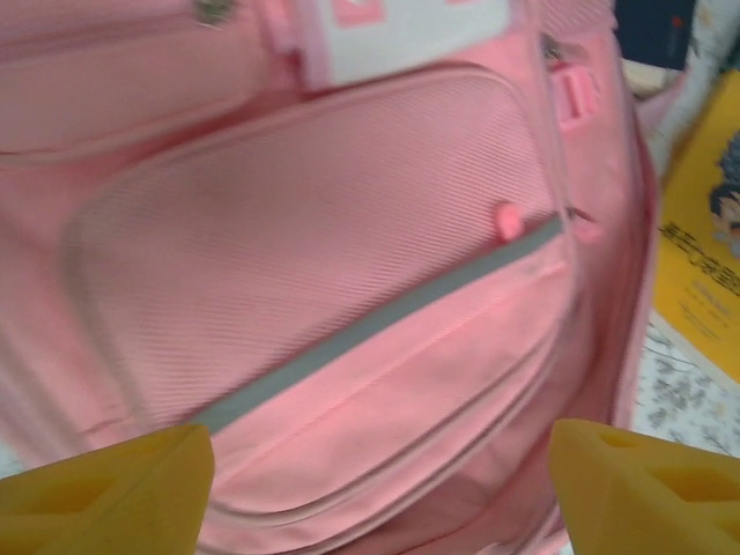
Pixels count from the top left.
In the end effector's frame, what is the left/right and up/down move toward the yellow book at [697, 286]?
It's 23.1cm right and 7.4cm down in the gripper's frame.
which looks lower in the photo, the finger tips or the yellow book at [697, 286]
The finger tips are lower in the photo.
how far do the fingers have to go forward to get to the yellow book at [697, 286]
Approximately 21.9cm.
